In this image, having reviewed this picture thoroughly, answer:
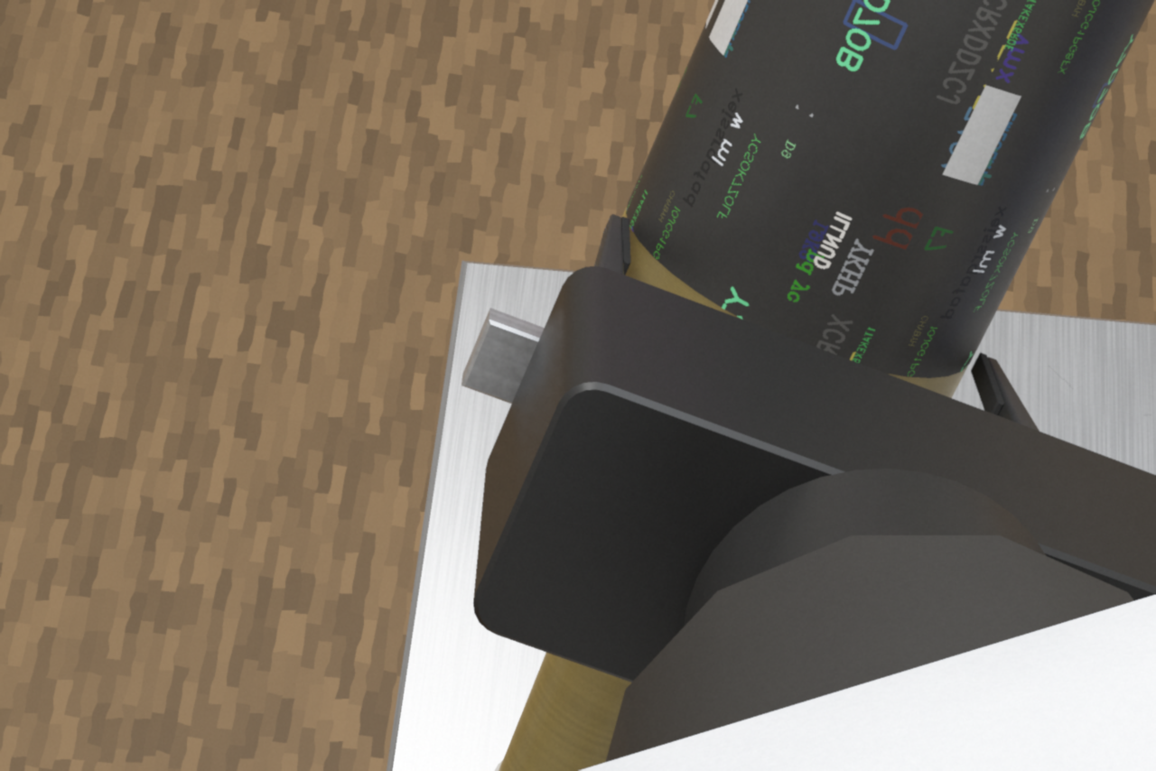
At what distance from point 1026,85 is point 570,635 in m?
0.14

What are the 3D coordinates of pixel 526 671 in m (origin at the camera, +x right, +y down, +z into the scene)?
(-0.014, 0.078, 0.667)

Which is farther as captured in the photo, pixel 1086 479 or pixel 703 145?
pixel 703 145

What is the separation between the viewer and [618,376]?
35.2cm

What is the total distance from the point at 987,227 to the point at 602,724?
14.0 centimetres

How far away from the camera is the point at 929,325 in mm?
461

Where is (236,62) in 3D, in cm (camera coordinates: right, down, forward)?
(-24.8, -23.4, 176.3)

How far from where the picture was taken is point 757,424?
356mm

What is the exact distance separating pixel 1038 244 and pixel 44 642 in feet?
2.37

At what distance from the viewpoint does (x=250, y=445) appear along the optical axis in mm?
1606

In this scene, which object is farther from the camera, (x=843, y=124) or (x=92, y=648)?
(x=92, y=648)

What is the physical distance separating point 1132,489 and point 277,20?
1452 mm

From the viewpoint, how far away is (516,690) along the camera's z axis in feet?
2.18

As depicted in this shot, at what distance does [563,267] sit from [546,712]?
1164 millimetres

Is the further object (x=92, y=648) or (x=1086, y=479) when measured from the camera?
(x=92, y=648)

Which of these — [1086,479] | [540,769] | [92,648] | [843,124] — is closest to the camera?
[1086,479]

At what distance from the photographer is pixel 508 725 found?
65.9 centimetres

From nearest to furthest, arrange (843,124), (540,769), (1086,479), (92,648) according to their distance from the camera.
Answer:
(1086,479), (843,124), (540,769), (92,648)

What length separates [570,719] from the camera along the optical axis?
520 mm

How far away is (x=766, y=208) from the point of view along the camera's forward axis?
0.45 metres

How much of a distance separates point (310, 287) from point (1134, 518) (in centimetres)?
131.7

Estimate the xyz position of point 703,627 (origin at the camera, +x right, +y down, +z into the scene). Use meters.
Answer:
(0.016, 0.030, 0.304)

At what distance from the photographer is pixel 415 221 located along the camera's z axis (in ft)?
5.56
